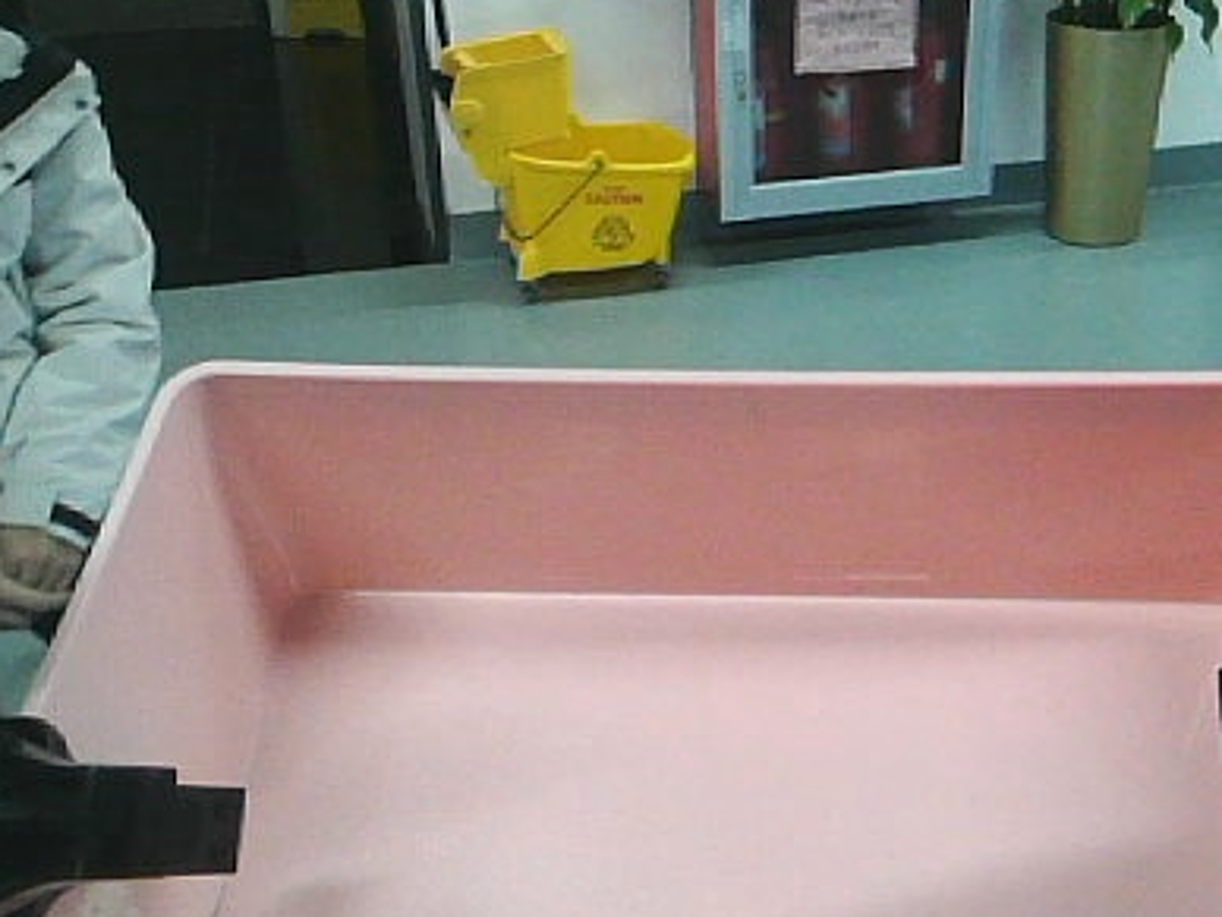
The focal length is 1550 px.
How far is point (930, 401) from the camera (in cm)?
42.2
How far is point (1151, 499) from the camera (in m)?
0.454
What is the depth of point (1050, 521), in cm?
46.0
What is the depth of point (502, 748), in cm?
45.2
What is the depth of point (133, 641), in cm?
38.0
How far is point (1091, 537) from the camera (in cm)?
46.7
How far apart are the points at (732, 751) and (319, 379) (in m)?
0.157
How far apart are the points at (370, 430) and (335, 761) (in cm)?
10.0
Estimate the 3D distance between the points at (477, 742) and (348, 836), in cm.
4.3
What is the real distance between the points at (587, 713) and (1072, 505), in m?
0.156
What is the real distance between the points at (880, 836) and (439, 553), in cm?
15.7
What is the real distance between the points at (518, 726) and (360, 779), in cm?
4.6
